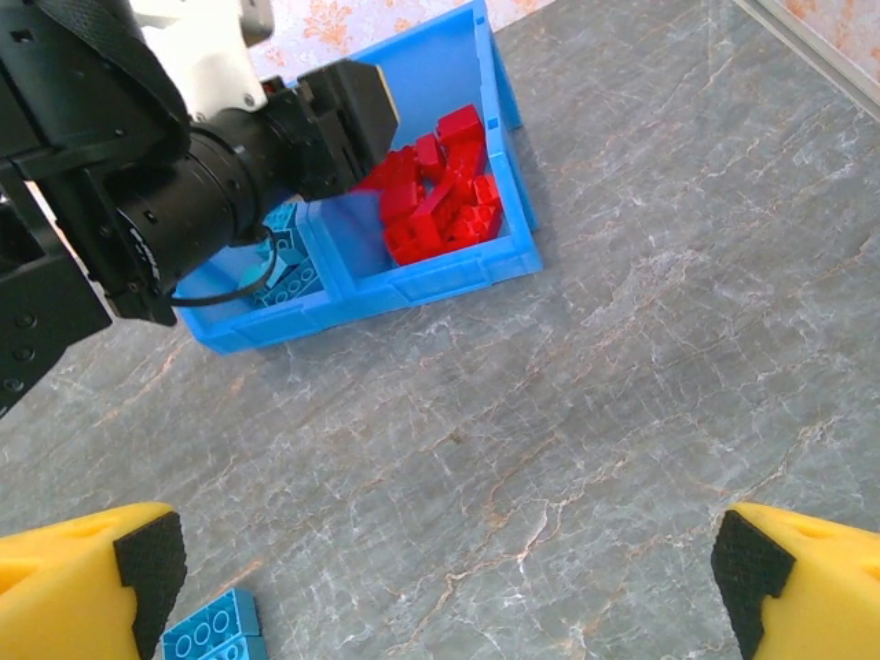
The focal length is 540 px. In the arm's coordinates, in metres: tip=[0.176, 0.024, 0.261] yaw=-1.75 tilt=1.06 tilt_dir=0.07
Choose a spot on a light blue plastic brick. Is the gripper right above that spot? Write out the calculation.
Light blue plastic brick: at (227, 622)
Going straight down, the gripper lands at: (635, 616)
Error right in the picture ≈ -0.265 m
Error up in the picture ≈ 0.002 m
Picture right, in the arm's axes = (cos(yaw), sin(yaw)) = (cos(-1.75), sin(-1.75)) = (-0.178, -0.984)
Picture up, in the arm's axes = (-sin(yaw), cos(yaw)) = (0.984, -0.178)
Move = error right · picture right + error up · picture up = -0.265 · (-0.178, -0.984) + 0.002 · (0.984, -0.178) = (0.049, 0.260) m
Goal = tip + move = (0.176, 0.024) + (0.049, 0.260) = (0.225, 0.284) m
Length of the move = √(0.049² + 0.260²) = 0.265 m
Lined up (within 0.02 m)? 0.265 ≥ 0.02, so no
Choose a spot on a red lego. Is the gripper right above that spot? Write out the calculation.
Red lego: at (432, 161)
Going straight down, the gripper lands at: (635, 616)
Error right in the picture ≈ -0.111 m
Error up in the picture ≈ 0.375 m
Picture right, in the arm's axes = (cos(yaw), sin(yaw)) = (cos(-1.75), sin(-1.75)) = (-0.178, -0.984)
Picture up, in the arm's axes = (-sin(yaw), cos(yaw)) = (0.984, -0.178)
Move = error right · picture right + error up · picture up = -0.111 · (-0.178, -0.984) + 0.375 · (0.984, -0.178) = (0.389, 0.042) m
Goal = tip + move = (0.176, 0.024) + (0.389, 0.042) = (0.565, 0.066) m
Length of the move = √(0.389² + 0.042²) = 0.391 m
Lined up (within 0.02 m)? 0.391 ≥ 0.02, so no
